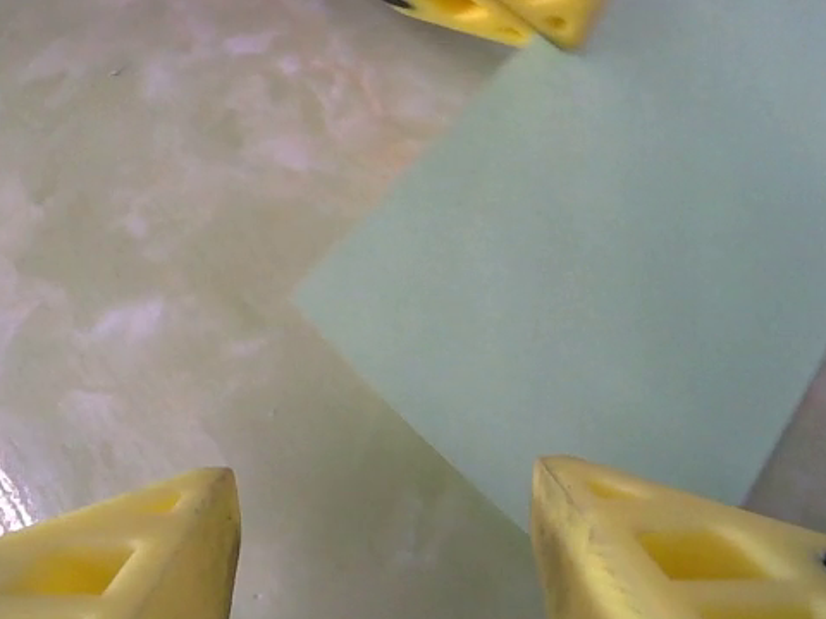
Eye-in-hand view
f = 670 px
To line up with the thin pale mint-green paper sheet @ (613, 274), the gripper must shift right.
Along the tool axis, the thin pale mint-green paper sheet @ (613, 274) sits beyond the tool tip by 66 mm.
